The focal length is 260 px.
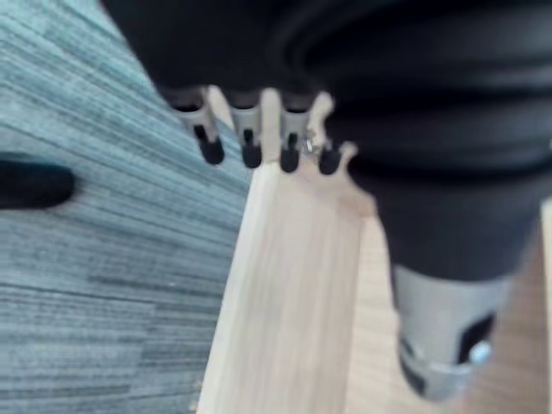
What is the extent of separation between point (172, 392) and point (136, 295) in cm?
17.5

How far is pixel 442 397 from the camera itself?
0.112 m

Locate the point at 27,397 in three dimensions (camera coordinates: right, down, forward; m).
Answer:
(-0.311, 0.225, 0.308)

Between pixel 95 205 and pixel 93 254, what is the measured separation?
0.068m

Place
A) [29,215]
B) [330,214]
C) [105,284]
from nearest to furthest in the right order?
1. [29,215]
2. [105,284]
3. [330,214]

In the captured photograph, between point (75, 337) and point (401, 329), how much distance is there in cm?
42.1

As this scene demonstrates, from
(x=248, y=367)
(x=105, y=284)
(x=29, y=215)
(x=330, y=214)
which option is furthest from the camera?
(x=330, y=214)

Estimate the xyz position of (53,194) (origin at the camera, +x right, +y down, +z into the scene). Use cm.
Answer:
(-28.6, -2.4, 32.7)

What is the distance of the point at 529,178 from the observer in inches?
1.81

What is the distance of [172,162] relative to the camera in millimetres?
444

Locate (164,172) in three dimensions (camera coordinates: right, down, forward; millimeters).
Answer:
(-196, -69, 434)

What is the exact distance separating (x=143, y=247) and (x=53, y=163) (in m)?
0.159

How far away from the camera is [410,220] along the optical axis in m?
0.063

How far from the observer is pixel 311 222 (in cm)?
57.2

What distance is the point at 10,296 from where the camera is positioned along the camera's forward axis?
0.306m

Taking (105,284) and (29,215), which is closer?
(29,215)

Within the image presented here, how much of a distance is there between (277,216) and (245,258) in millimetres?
101

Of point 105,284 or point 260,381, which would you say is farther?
point 260,381

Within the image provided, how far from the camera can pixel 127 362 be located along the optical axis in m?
0.385

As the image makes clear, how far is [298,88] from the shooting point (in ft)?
0.219

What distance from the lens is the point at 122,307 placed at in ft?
1.265

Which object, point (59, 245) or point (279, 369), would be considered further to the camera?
point (279, 369)

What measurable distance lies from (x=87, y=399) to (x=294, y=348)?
33.7 centimetres
